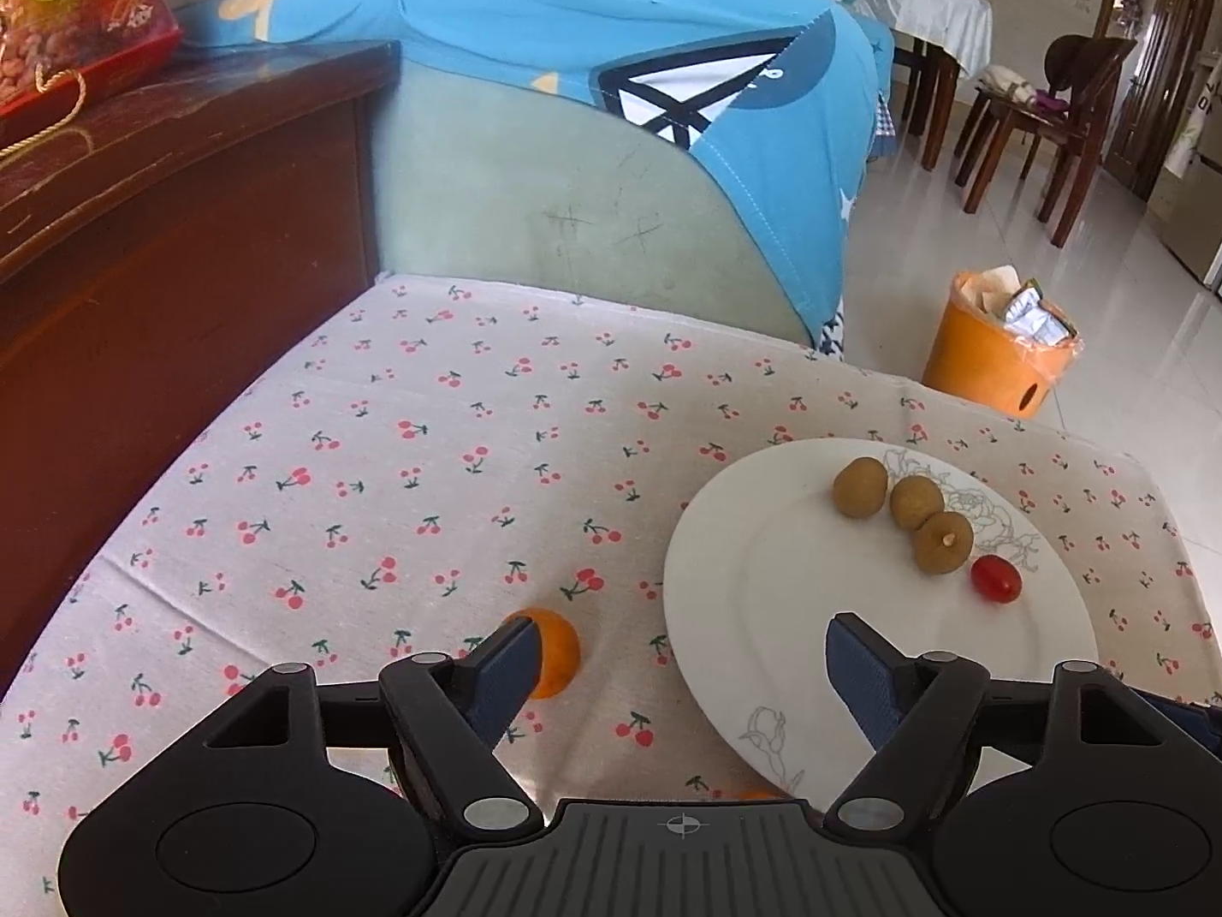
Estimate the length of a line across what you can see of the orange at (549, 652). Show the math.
Physical size ≈ 3.1 cm
Edge pixels: (537, 607), (560, 691)
Size in pixels = √((560 − 537)² + (691 − 607)²) = 87 px
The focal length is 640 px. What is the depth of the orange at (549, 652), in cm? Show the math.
Depth = focal length × physical size ÷ size in pixels = 640 × 3.1 ÷ 87 = 22.8 cm
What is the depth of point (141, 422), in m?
0.234
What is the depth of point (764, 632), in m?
0.250
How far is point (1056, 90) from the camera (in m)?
2.126
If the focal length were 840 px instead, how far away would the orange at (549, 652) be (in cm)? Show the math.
Depth = focal length × physical size ÷ size in pixels = 840 × 3.1 ÷ 87 = 29.9 cm
